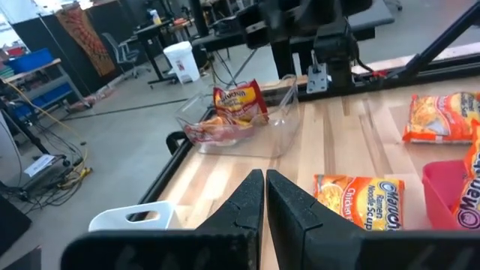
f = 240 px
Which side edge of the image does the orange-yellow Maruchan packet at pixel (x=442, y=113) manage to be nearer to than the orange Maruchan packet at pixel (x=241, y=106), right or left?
right
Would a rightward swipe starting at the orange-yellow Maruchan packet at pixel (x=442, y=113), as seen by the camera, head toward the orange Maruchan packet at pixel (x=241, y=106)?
no
